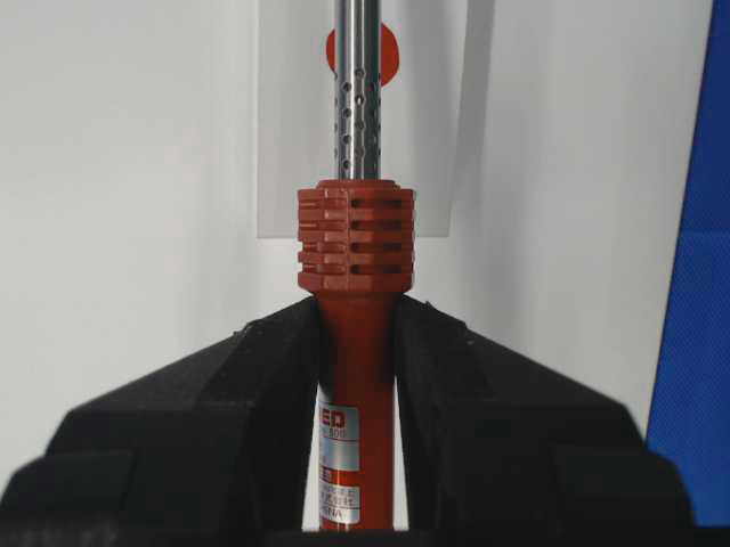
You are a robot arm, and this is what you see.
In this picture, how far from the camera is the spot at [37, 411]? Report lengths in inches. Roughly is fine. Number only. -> 9
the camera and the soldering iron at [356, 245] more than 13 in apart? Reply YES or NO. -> NO
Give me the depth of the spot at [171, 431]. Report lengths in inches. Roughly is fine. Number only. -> 3
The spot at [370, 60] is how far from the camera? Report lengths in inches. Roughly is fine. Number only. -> 6
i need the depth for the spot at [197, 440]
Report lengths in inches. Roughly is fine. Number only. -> 3
